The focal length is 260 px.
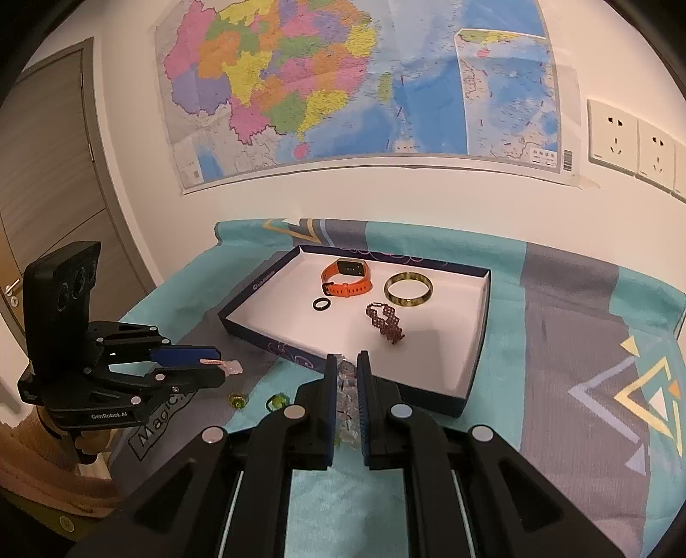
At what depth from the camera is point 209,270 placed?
0.490 meters

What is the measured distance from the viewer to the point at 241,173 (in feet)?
1.669

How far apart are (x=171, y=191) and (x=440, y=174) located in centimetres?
84.1

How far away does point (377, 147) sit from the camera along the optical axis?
1.139ft

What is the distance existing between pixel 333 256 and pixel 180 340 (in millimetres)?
268

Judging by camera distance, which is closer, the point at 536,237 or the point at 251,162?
the point at 536,237

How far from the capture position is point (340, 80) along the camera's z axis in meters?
0.297

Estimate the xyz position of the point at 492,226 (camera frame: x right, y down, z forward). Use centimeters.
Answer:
(21.5, -10.1, 32.8)

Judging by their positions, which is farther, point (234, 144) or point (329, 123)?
point (234, 144)

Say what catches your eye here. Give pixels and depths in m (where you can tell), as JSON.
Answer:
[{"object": "crystal bracelet", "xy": [347, 386]}, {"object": "box", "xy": [472, 374], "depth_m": 0.194}]

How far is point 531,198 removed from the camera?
274mm

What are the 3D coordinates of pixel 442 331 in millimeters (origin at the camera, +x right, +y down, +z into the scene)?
(105, 37, 267)

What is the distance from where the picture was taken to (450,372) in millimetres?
225

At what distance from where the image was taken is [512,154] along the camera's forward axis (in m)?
0.255

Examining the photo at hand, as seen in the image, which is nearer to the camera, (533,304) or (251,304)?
(533,304)

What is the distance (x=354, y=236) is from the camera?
43.6 centimetres

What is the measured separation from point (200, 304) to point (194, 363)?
245 mm

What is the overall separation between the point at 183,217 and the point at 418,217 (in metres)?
0.773
